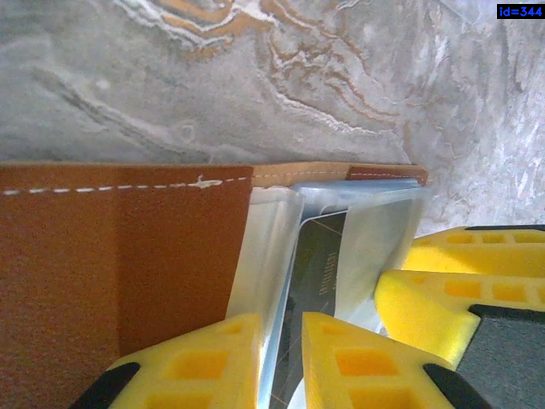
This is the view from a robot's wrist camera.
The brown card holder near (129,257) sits 51 mm from the gripper's fingertips.
